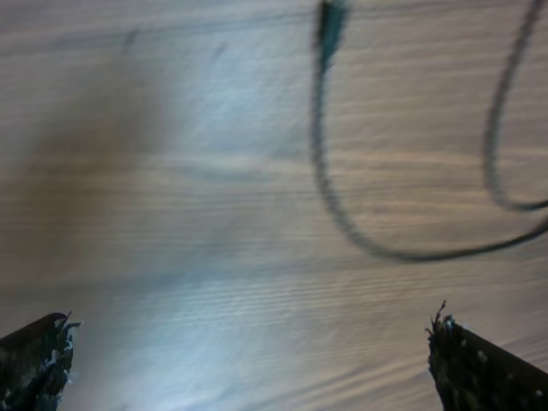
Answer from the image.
* **point (220, 299) z-depth:** 24.2 centimeters.
* **deeper of point (288, 39) and point (446, 214):** Point (446, 214).
* **depth at point (208, 31):** 20.4 centimeters.
